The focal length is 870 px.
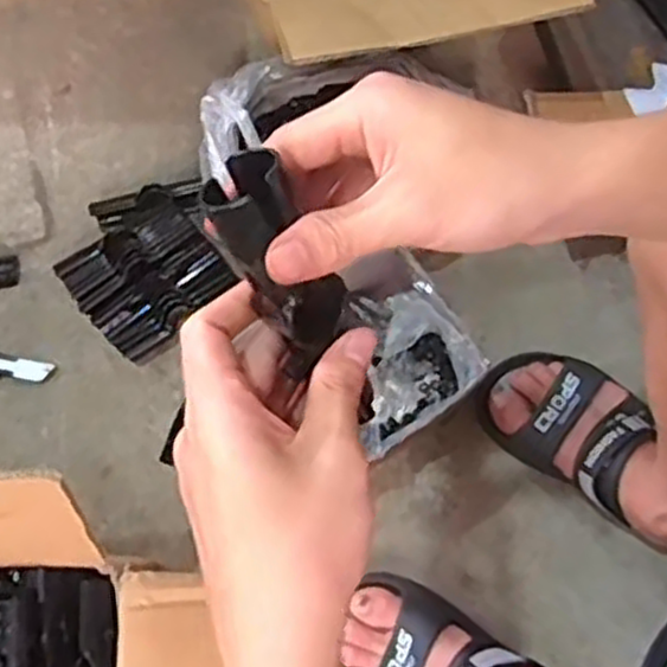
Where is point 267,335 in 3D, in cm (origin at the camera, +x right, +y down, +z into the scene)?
(-2.9, 0.0, 38.6)

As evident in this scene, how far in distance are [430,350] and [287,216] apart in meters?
0.496

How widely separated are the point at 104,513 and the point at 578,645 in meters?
0.441

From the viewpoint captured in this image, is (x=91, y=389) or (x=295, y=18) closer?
(x=295, y=18)

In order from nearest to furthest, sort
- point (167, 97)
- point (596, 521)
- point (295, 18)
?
point (295, 18)
point (596, 521)
point (167, 97)

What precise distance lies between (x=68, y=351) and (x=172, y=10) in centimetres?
38.4

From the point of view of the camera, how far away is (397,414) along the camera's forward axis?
82.7cm

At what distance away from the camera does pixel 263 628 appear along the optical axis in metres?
0.309

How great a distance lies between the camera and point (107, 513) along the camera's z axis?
0.823 m

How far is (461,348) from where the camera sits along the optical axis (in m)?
0.763

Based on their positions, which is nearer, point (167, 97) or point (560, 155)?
point (560, 155)

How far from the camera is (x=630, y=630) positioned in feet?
2.624

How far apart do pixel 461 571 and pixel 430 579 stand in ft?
0.095

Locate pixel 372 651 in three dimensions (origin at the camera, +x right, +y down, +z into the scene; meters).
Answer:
(0.034, 0.264, 0.764)

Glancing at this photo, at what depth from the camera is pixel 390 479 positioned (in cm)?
81.7

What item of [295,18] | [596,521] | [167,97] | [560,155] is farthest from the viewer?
[167,97]

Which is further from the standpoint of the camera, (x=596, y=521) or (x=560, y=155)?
(x=596, y=521)

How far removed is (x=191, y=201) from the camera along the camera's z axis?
2.755ft

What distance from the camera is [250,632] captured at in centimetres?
30.8

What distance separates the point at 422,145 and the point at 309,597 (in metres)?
0.167

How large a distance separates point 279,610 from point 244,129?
1.723 ft

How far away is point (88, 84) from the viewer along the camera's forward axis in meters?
0.915

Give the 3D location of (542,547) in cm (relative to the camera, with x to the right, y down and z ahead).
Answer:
(19.0, 19.3, 81.2)
